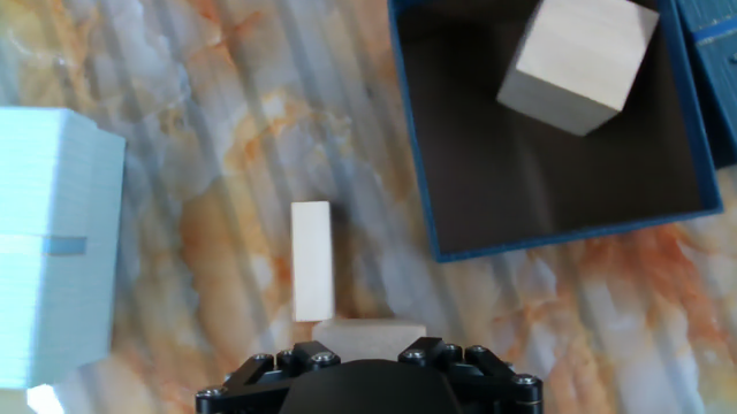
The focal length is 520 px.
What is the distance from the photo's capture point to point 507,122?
13.27 inches

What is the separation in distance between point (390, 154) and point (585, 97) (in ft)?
0.402

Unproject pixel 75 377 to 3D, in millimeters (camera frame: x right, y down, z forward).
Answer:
(-197, 108, 346)

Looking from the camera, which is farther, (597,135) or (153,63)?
(153,63)

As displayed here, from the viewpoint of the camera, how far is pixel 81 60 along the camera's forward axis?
1.177ft

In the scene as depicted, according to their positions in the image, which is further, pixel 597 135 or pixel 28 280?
pixel 597 135

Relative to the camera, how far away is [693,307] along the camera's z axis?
0.326 metres

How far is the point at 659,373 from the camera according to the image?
1.064 ft

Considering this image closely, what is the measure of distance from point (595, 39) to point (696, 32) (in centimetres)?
7.4

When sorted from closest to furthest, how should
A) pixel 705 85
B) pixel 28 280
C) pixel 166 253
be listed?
pixel 28 280, pixel 705 85, pixel 166 253

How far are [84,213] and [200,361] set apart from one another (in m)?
0.118

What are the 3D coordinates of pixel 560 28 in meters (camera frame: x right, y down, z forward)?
(0.101, -0.100, 0.281)

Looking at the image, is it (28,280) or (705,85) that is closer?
(28,280)

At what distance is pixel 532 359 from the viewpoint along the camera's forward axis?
1.080 ft

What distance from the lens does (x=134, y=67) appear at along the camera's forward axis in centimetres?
35.6

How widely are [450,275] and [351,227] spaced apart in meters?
0.072

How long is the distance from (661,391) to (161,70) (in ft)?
1.263

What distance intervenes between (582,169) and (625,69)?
73 mm

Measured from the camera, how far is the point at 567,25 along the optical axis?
0.921 feet

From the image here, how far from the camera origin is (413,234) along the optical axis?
33.9 centimetres

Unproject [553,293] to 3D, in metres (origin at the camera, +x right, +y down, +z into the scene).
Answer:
(0.115, 0.050, 0.331)

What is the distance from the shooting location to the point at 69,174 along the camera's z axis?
0.942 ft

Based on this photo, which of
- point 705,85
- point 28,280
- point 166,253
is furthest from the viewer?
point 166,253
